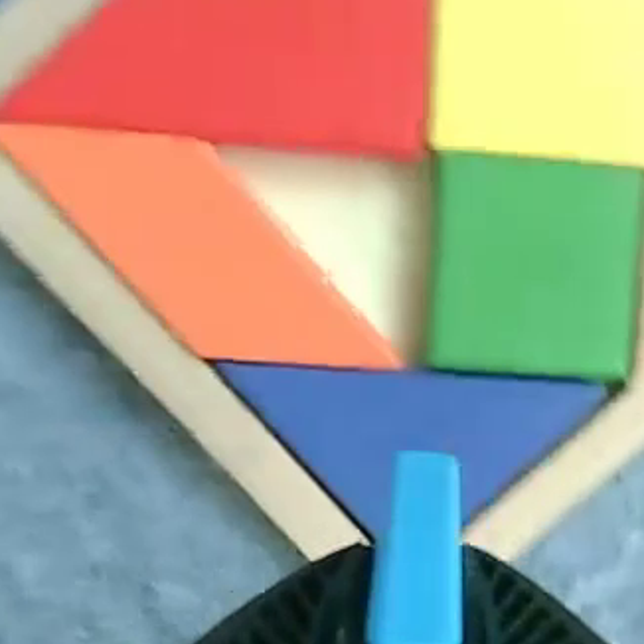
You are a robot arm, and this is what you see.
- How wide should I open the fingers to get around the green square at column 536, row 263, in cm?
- 3.5 cm
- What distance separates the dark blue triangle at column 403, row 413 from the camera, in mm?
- 153 mm
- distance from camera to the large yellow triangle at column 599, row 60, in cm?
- 14.4 cm
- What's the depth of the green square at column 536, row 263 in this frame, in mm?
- 149 mm
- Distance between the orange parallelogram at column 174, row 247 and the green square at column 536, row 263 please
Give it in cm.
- 5.9 cm
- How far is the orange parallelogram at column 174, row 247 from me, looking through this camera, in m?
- 0.145 m
